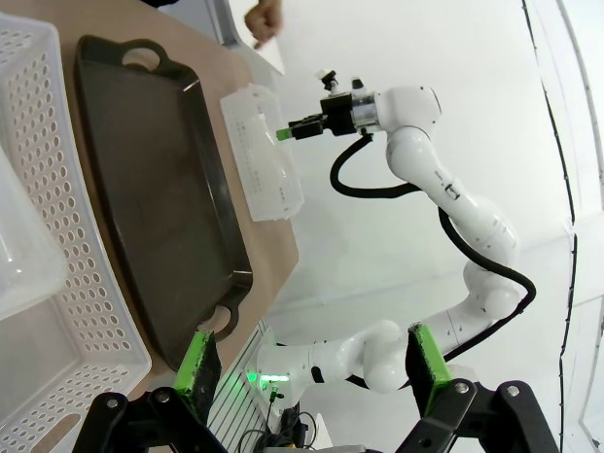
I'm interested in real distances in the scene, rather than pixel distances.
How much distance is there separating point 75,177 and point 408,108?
59.7cm

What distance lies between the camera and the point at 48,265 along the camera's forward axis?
0.17 meters

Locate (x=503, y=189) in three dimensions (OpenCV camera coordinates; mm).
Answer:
(1058, -199, 1641)

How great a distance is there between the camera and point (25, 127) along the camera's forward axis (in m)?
0.21

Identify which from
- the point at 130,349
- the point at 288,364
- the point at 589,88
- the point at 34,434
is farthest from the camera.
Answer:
the point at 589,88

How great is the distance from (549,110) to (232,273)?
1819 mm

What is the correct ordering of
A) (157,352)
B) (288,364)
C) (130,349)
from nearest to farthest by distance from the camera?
(130,349) → (157,352) → (288,364)

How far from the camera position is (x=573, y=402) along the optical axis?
2.06m

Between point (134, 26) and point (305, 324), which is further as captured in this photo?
point (305, 324)

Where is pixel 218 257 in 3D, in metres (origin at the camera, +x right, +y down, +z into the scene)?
(-0.135, 0.049, 0.556)

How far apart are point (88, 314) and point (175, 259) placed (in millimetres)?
196

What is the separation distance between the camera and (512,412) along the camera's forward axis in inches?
2.93

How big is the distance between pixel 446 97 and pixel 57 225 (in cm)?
169.6

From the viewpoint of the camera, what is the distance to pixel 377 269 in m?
1.85

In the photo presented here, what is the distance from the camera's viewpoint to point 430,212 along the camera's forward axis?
1725 mm

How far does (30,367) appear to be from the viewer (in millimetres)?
200

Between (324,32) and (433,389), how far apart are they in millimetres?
1690

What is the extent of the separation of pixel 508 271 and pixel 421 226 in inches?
44.58

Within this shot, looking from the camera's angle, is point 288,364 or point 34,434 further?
point 288,364

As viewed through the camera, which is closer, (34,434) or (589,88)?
(34,434)

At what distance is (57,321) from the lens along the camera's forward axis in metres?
0.24

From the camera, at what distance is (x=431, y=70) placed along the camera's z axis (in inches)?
58.92

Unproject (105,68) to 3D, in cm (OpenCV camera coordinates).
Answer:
(-23.7, -19.2, 35.1)
